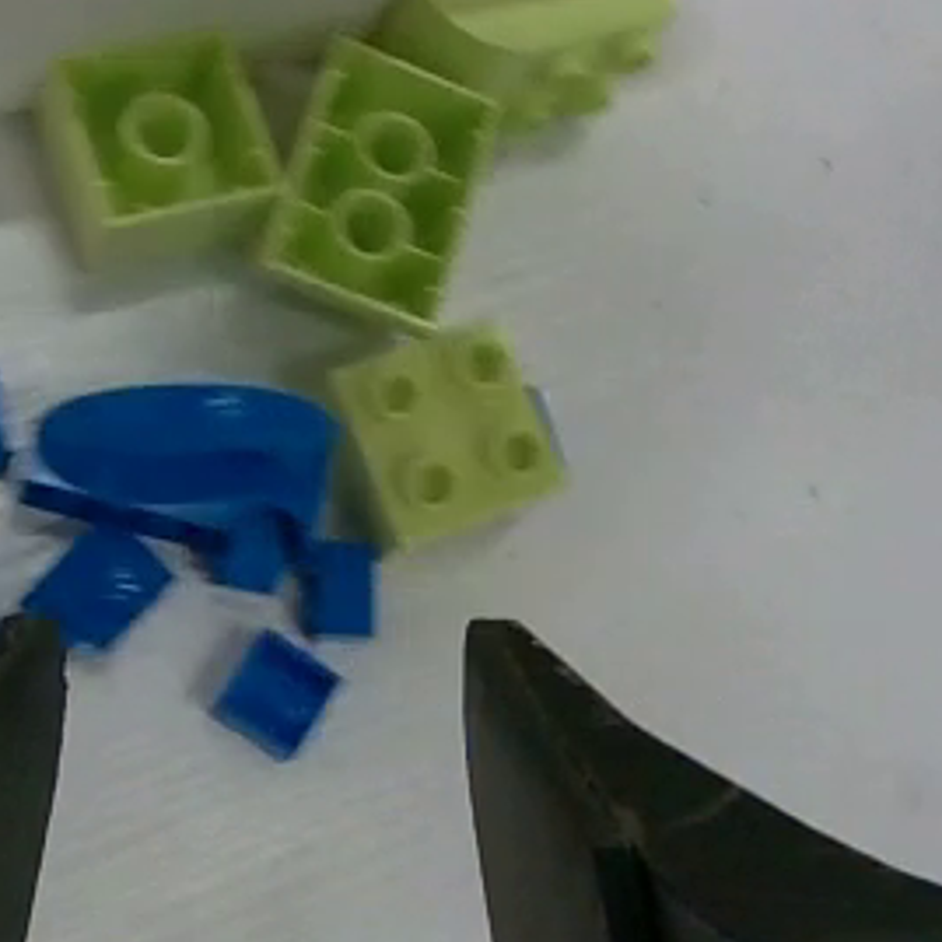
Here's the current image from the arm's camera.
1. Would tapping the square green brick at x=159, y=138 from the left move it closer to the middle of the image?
yes
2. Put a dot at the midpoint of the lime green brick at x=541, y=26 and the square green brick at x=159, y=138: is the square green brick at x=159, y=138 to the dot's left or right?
left
